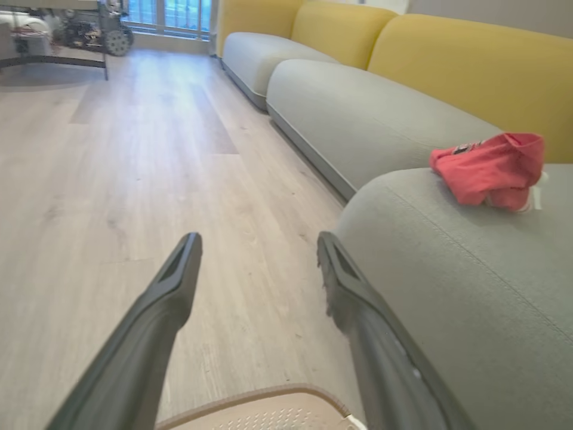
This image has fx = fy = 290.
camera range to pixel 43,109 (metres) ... 1.29
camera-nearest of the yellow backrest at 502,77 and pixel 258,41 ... yellow backrest at 502,77
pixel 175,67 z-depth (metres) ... 2.43
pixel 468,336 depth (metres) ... 0.40
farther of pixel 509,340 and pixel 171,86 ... pixel 171,86
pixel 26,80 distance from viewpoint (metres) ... 1.56
